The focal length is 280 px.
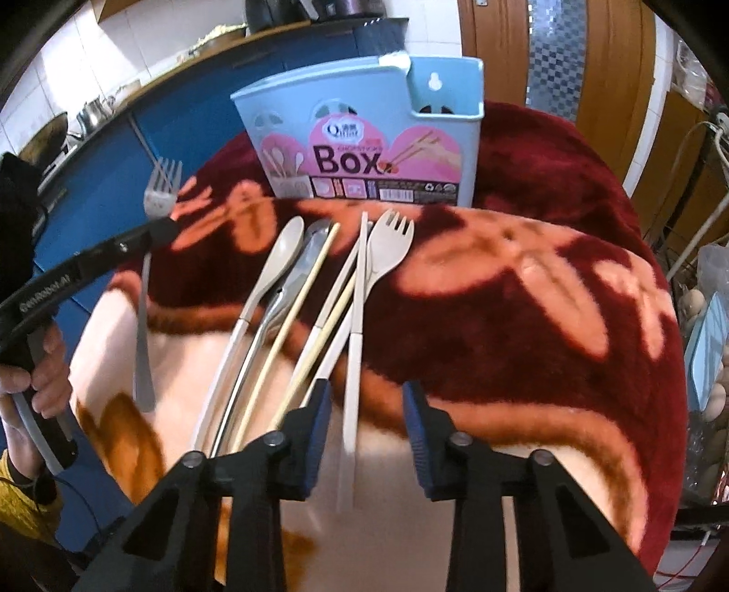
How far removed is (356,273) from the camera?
0.530 ft

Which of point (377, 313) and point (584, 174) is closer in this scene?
point (377, 313)

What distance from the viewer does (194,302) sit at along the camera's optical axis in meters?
0.19

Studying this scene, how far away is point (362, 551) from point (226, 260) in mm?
215

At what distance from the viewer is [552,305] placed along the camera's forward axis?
13.7cm

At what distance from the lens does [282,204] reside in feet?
0.75

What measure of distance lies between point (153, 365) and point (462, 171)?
26.8 cm

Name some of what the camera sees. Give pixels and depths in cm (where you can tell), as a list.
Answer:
- blue utensil box (365, 137): 16.3 cm
- metal fork (145, 319)
- beige fork (390, 242): 17.4 cm
- straight white-handled utensil (352, 401): 12.7 cm
- beige spoon (283, 255): 17.4 cm
- blanket (524, 319): 13.7 cm

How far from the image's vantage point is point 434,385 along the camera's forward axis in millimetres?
129

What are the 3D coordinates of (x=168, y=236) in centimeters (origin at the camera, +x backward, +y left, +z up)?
(-13.8, 12.3, 5.0)

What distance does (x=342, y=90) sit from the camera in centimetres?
13.4

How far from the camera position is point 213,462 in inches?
2.71

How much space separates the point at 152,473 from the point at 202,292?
0.460 ft

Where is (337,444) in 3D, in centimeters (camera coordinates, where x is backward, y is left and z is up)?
(-12.2, 1.3, -6.1)

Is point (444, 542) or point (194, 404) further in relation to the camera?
point (194, 404)

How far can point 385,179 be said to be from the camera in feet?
0.63

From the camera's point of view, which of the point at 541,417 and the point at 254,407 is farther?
the point at 254,407

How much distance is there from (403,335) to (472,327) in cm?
3.7
